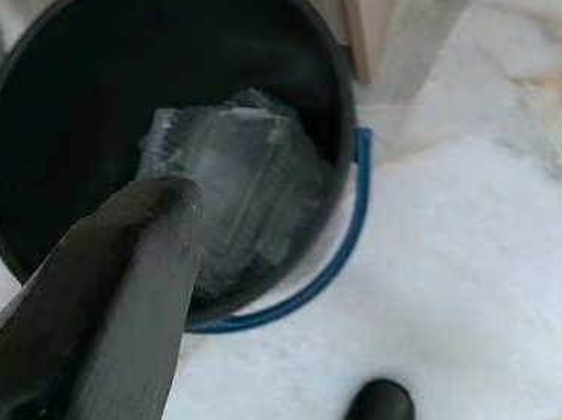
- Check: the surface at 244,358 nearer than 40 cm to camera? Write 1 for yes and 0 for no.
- 0
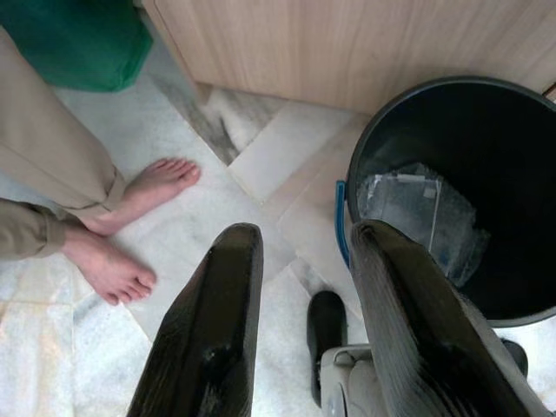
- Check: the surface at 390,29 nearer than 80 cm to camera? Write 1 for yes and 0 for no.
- 1
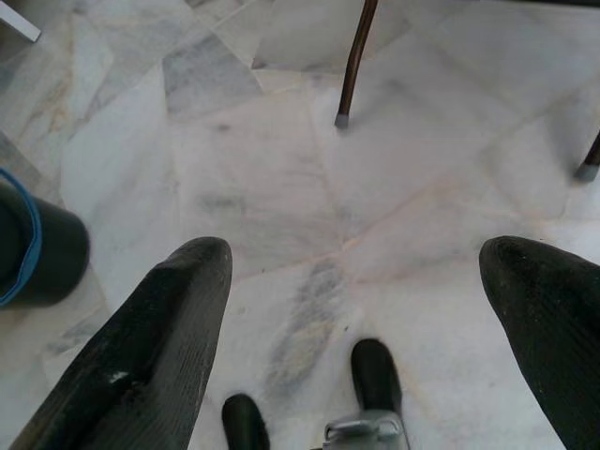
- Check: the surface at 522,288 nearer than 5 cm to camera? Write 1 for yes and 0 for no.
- 0
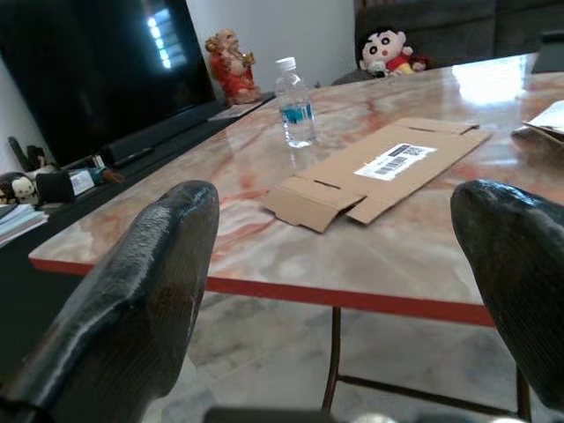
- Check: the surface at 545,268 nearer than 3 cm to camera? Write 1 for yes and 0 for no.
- 0
